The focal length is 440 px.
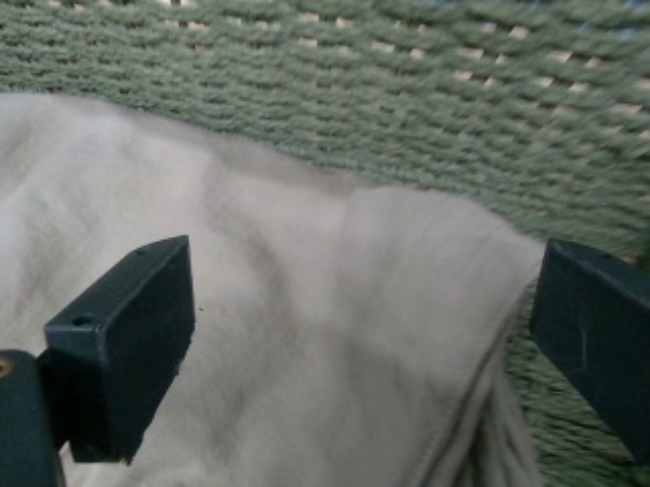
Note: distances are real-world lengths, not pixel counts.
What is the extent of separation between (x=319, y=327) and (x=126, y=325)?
86 mm

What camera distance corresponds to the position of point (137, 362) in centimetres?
7.0

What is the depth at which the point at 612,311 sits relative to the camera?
73 mm

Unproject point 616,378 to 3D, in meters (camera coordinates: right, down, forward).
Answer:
(0.048, 0.022, 0.072)

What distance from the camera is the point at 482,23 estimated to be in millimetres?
126

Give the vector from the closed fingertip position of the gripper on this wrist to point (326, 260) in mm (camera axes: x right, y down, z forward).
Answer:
(-7, 0, 48)

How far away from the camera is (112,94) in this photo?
212 millimetres

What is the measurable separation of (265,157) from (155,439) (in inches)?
4.44

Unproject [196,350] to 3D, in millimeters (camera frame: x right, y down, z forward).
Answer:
(-41, 34, 138)

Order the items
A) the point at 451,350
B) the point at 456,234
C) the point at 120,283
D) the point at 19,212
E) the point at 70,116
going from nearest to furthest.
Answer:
the point at 120,283 → the point at 451,350 → the point at 456,234 → the point at 19,212 → the point at 70,116

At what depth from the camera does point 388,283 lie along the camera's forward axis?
13.1 centimetres

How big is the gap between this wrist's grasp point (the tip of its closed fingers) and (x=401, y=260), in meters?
0.03

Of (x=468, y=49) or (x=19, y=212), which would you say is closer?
(x=468, y=49)

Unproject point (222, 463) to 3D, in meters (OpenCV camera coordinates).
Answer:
(-0.028, 0.060, 0.119)

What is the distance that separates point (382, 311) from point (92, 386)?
0.265 feet

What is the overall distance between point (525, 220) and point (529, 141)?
3.7cm

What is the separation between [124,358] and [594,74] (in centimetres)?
14.1

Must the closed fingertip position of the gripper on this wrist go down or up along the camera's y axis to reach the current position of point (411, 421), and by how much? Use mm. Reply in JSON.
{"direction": "down", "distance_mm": 36}

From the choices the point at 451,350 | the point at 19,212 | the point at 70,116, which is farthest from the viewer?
the point at 70,116

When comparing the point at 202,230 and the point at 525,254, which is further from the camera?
the point at 202,230

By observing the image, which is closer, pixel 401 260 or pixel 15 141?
pixel 401 260

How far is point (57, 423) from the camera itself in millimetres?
64

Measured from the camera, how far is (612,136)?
14.4 centimetres

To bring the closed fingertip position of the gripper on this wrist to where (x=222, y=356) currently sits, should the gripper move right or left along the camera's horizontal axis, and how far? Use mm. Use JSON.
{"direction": "left", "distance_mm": 39}

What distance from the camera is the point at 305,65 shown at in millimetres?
159

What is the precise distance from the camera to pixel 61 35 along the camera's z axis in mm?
185

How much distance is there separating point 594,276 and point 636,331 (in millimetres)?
12
